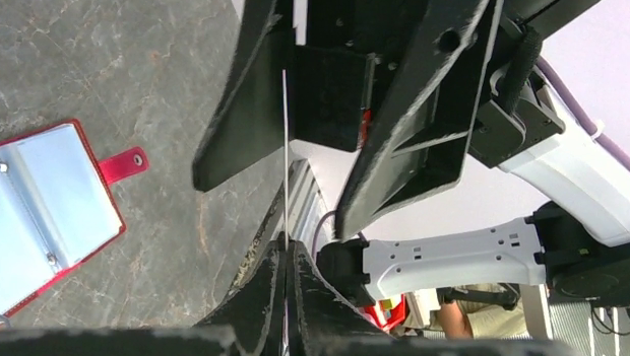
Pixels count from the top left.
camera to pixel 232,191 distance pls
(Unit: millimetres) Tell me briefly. The camera is 568mm from pixel 232,191.
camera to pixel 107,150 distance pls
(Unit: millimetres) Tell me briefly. The camera is 380mm from pixel 107,150.
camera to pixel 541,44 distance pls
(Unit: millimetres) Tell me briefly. The camera is 267mm from pixel 541,44.
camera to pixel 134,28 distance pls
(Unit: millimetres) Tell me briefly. The camera is 450mm from pixel 134,28.
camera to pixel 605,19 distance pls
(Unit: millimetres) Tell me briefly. The camera is 611mm from pixel 605,19.
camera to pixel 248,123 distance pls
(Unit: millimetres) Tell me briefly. The camera is 198mm from pixel 248,123.
